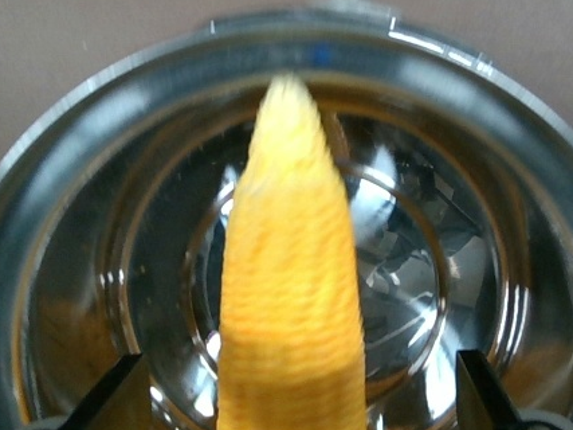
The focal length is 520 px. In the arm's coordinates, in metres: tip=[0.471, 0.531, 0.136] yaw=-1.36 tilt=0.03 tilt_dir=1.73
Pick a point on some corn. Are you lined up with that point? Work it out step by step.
Corn: at (289, 289)
Spot straight below the gripper: (310, 335)
Offset right in the image ≈ -0.007 m
Offset up in the image ≈ 0.016 m
Image right, in the arm's axes = (cos(yaw), sin(yaw)) = (cos(-1.36), sin(-1.36)) = (0.209, -0.978)
Image up, in the arm's axes = (-sin(yaw), cos(yaw)) = (0.978, 0.209)
Move = offset right × image right + offset up × image up = -0.007 × (0.209, -0.978) + 0.016 × (0.978, 0.209) = (0.014, 0.010) m
New position = tip + move = (0.471, 0.531) + (0.014, 0.010) = (0.485, 0.541) m
Length of the move = √(0.014² + 0.010²) = 0.017 m
Lined up (within 0.02 m)? 0.017 < 0.02, so yes
